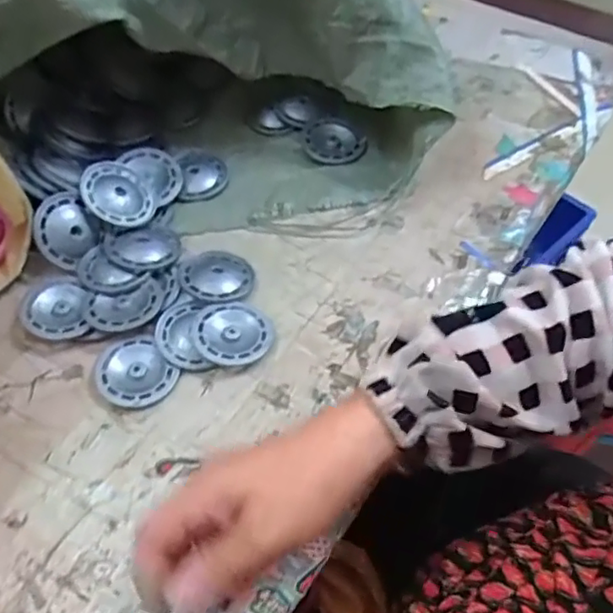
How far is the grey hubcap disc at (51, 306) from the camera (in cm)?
43.7
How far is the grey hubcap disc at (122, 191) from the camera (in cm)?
47.1
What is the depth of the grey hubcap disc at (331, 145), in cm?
52.7
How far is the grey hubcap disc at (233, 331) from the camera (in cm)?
42.9
